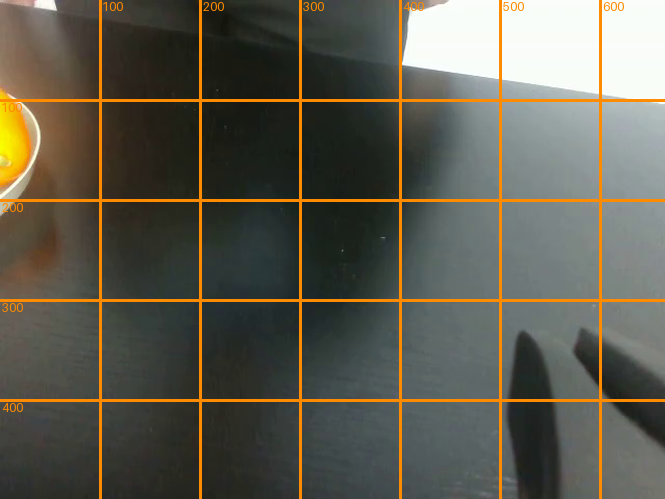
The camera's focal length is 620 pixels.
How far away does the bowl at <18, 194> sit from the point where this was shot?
14.7 inches
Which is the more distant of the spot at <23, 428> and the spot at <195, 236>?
The spot at <195, 236>
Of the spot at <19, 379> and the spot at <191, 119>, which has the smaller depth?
The spot at <19, 379>
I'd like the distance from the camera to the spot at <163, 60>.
21.1 inches
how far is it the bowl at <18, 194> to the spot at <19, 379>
5.0 inches
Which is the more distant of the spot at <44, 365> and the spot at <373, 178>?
The spot at <373, 178>
